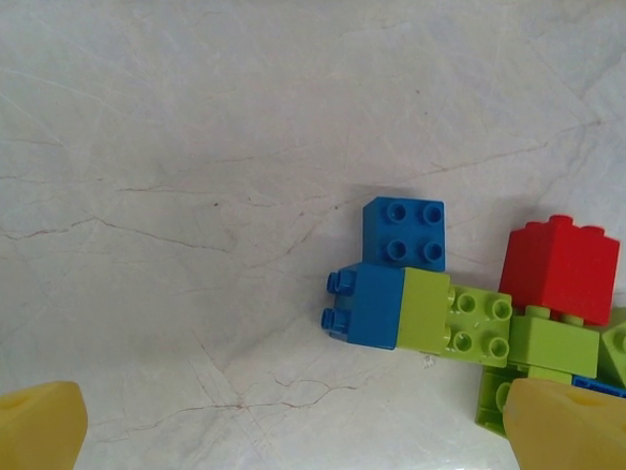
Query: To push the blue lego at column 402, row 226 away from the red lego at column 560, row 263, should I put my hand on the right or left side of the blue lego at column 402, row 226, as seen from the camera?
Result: right
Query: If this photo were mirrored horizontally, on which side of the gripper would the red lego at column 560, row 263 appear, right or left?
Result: left
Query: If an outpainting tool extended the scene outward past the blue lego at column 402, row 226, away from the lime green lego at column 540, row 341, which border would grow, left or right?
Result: left
